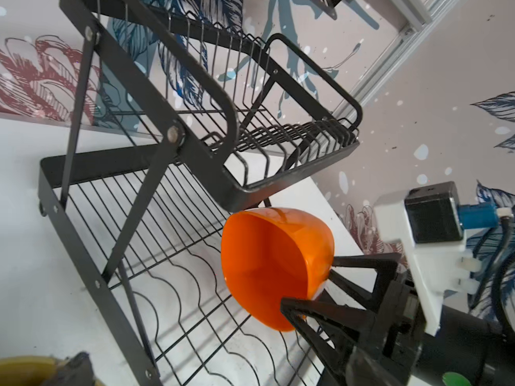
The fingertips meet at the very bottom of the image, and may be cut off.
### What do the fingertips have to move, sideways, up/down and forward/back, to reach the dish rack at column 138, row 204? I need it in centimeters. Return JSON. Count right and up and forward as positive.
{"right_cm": -5.6, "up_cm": 0.6, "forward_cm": 11.4}

